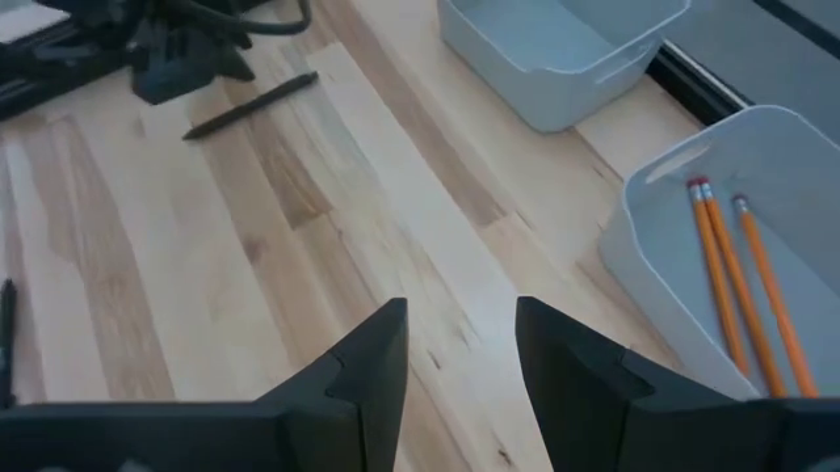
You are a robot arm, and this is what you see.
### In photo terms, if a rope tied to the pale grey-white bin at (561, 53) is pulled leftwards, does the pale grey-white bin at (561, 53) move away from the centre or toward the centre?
toward the centre

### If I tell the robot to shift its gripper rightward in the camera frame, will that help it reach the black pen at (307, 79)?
no

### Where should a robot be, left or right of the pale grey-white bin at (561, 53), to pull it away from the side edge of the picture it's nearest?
left

